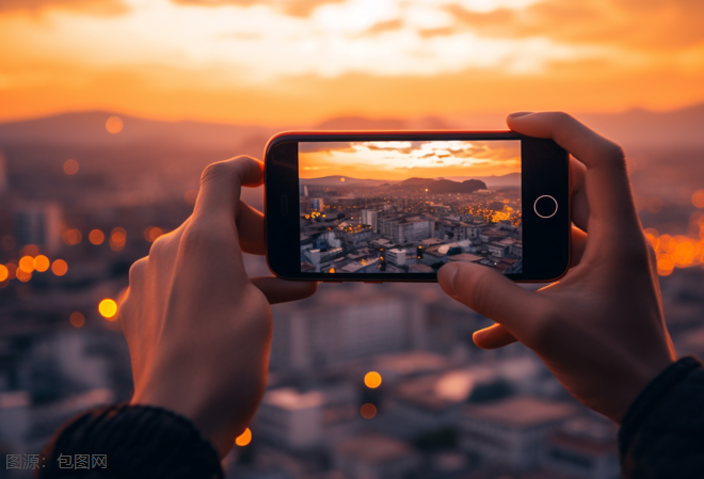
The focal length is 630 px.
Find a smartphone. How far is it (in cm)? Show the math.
Pixel: (414, 204)
Edges: (265, 204), (568, 206)
Size in the image = sqrt((568 - 265)^2 + (206 - 204)^2) = 303 px
True size ≈ 14.0 cm
Depth = focal length * true size / size in the image = 630 * 14.0 / 303 = 29.1 cm
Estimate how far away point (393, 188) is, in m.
0.293
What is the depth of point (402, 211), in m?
0.293
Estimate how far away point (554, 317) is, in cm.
23.9
